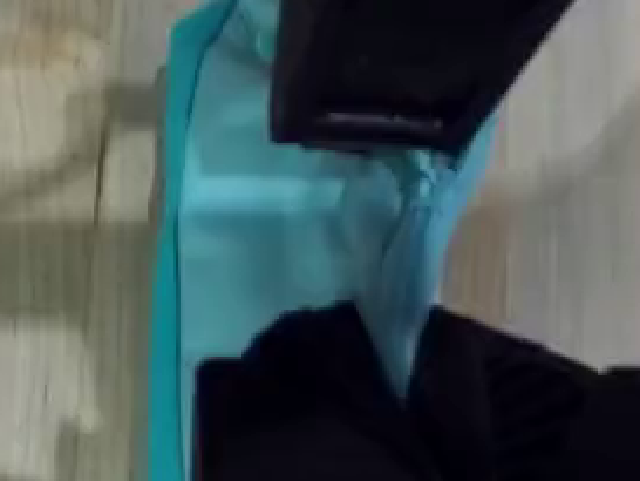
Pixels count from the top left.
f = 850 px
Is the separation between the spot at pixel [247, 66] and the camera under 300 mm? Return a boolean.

True

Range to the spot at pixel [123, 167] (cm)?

~26.8 cm.

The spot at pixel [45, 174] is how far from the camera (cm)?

~26.1 cm.

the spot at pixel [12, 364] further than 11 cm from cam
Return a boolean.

True

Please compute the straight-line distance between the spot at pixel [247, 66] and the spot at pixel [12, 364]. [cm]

~11.5 cm.

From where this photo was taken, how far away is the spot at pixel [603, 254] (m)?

~0.307 m.

